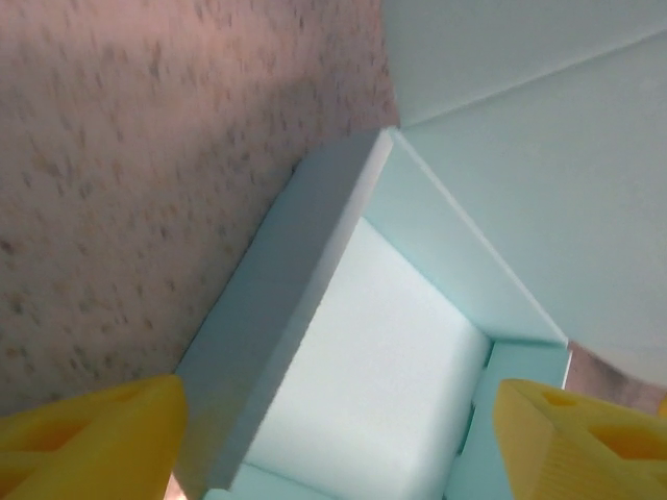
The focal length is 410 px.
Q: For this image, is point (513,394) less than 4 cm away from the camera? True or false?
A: false
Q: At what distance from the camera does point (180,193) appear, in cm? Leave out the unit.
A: 12.1
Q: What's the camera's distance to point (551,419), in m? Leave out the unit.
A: 0.070
